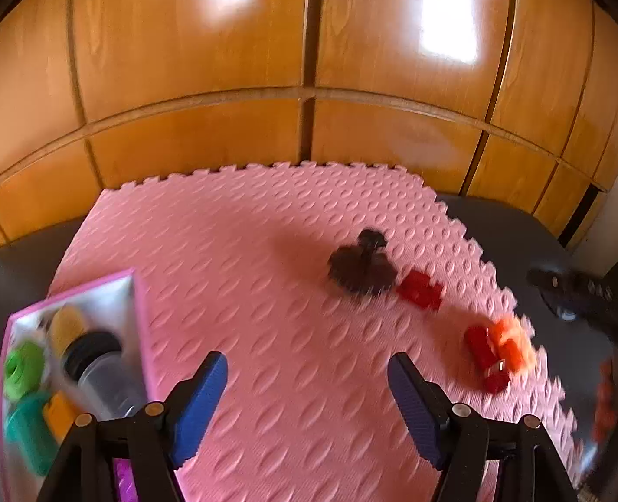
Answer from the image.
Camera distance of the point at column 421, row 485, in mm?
125 millimeters.
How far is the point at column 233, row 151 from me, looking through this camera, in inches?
16.5 inches.
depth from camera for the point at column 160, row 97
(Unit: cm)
31.9 centimeters.
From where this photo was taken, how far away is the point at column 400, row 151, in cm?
47.5 centimeters.
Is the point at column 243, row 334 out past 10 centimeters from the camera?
Yep.
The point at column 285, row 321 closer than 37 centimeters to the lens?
Yep.
